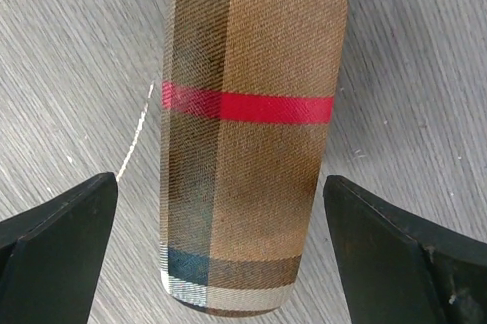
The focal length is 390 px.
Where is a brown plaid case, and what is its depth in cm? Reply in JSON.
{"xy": [255, 32], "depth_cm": 12.2}
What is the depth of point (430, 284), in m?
0.073
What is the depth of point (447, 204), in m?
0.175
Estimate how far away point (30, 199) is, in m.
0.205
